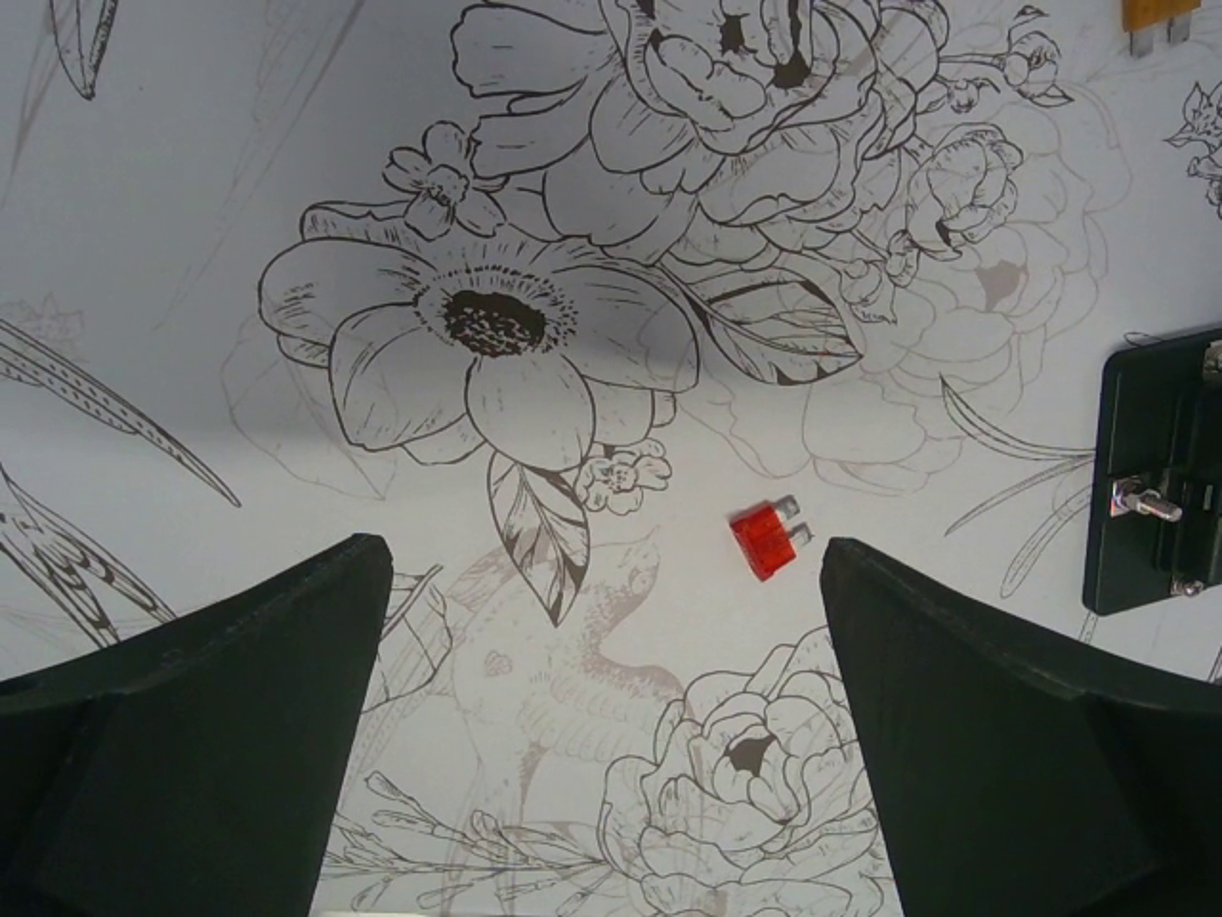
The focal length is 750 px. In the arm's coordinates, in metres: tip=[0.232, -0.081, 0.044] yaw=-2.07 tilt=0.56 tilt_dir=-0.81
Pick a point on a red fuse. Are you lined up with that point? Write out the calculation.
Red fuse: pixel (770, 545)
Going straight down, the gripper lands at: (555, 476)
Offset right in the picture ~ 0.058 m
Offset up in the picture ~ -0.023 m
Picture right, in the arm's axes = (cos(yaw), sin(yaw)) = (cos(-2.07), sin(-2.07)) = (-0.479, -0.878)
Picture up, in the arm's axes = (-sin(yaw), cos(yaw)) = (0.878, -0.479)
Move = offset right * picture right + offset up * picture up = 0.058 * (-0.479, -0.878) + (-0.023) * (0.878, -0.479) = (-0.048, -0.040) m
New position = tip + move = (0.232, -0.081) + (-0.048, -0.040) = (0.184, -0.121) m
Distance to move = sqrt((-0.048)**2 + (-0.040)**2) = 0.062 m
Lined up (within 0.02 m)? 0.062 >= 0.02, so no
